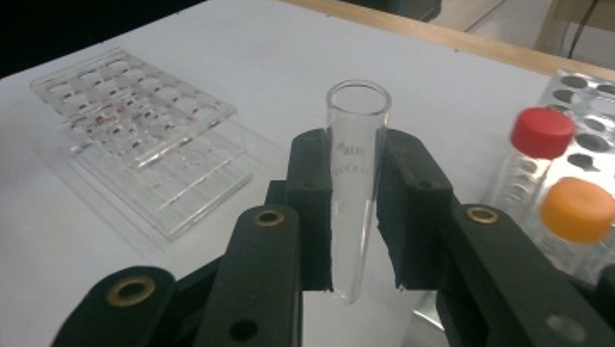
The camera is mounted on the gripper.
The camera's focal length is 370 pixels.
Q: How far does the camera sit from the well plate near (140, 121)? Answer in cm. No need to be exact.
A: 26 centimetres
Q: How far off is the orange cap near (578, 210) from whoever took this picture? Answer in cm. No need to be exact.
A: 11 centimetres
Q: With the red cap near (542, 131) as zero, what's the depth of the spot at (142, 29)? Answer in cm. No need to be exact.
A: 41 centimetres
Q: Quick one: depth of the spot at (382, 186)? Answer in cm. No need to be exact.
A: 9 centimetres
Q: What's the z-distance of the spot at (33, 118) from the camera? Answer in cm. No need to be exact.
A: 39 centimetres
